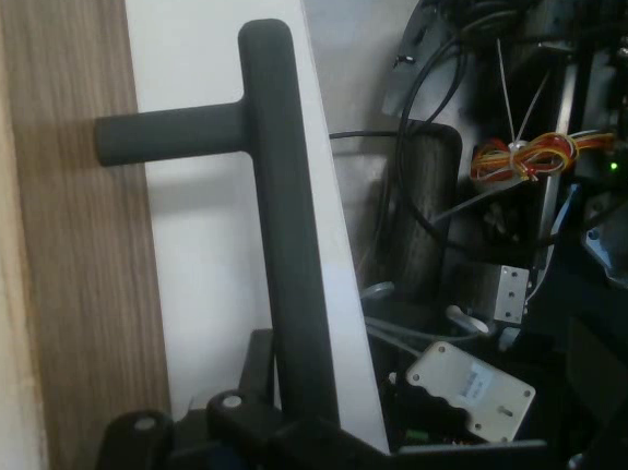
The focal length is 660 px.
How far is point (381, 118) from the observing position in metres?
0.760

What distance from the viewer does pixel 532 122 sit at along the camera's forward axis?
0.549m

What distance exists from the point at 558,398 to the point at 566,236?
0.175 meters

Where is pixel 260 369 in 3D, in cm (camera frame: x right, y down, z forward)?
(-1.2, 3.1, 15.3)

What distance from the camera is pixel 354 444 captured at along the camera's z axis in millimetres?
108

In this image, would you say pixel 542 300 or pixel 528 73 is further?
pixel 542 300

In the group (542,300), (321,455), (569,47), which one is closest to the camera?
(321,455)

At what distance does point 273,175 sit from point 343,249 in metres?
0.092

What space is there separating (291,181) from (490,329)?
0.486 m

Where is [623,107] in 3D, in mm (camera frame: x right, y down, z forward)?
(232, -96, 504)

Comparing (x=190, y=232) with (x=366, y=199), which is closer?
(x=190, y=232)

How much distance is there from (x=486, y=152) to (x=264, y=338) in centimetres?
44.1

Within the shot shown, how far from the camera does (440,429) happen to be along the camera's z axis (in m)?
0.628

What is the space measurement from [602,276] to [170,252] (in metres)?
0.500

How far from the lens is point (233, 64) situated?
0.250 m

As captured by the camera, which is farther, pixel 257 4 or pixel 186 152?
pixel 257 4

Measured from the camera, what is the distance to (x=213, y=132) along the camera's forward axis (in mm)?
173

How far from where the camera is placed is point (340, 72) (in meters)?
0.762

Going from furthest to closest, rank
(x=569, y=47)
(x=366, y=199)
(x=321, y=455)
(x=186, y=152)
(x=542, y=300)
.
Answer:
(x=366, y=199) > (x=542, y=300) > (x=569, y=47) > (x=186, y=152) > (x=321, y=455)

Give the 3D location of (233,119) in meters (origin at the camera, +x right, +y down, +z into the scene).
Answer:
(-0.021, -0.030, 0.172)

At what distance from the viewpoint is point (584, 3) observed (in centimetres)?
52.3

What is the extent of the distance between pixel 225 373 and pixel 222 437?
12.0cm

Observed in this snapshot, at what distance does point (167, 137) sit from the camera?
17.4cm
